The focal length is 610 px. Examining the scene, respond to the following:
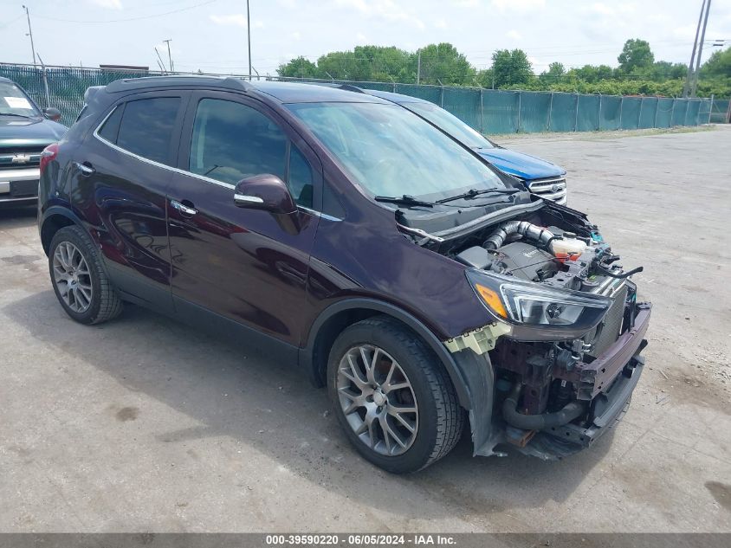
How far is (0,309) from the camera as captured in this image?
519 centimetres

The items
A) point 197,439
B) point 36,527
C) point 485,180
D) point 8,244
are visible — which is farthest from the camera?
point 8,244

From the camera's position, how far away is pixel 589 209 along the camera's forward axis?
10.5m

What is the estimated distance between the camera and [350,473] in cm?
317

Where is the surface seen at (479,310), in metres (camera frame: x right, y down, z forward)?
(0.52, 0.17, 2.76)

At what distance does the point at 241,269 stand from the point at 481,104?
2575 centimetres

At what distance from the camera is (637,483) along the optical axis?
125 inches

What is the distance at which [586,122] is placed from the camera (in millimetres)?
35822

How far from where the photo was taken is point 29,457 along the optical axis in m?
3.21

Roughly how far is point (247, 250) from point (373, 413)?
3.86 ft

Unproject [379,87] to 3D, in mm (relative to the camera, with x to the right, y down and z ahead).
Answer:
(531, -6919, 22532)

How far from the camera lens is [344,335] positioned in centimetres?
319

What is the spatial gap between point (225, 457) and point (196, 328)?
43.1 inches

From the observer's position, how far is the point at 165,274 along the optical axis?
13.3 ft

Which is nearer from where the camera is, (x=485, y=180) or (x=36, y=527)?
(x=36, y=527)

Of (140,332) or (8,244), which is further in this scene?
(8,244)

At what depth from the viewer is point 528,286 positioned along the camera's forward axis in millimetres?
2864

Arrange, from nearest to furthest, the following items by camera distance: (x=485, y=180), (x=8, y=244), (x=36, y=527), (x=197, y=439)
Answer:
1. (x=36, y=527)
2. (x=197, y=439)
3. (x=485, y=180)
4. (x=8, y=244)

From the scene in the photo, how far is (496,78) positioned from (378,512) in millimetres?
83294

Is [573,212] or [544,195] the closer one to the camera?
[573,212]

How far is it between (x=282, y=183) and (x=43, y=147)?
6338 millimetres

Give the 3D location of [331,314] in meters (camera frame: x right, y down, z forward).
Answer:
(-0.18, 0.21, 3.19)

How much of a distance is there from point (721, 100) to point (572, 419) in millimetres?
66171
